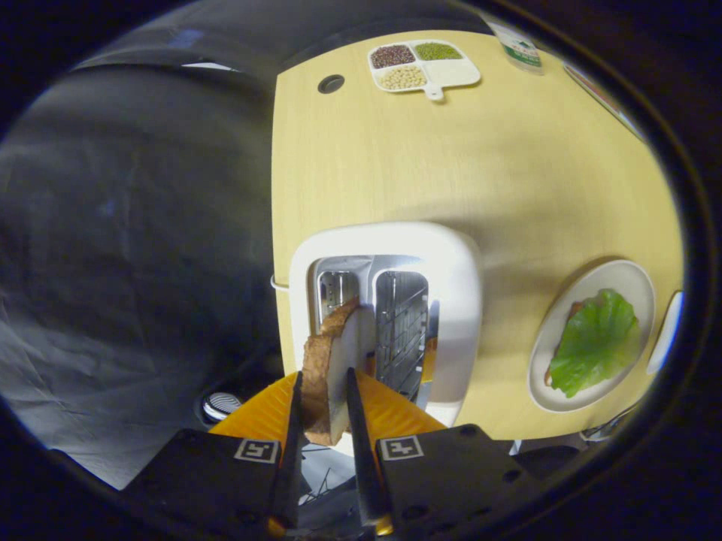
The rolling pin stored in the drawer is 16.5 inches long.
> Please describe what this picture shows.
A gripper holds a slice of bread over a white toaster on a light wooden table, with a plate of green leaf and a divided tray of beans or grains nearby.
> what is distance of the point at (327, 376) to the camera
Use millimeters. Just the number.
104
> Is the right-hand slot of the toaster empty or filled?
Empty
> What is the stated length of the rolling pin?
16.5 inches
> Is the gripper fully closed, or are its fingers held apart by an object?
The gripper is closed around an object, which keeps its fingers slightly apart.
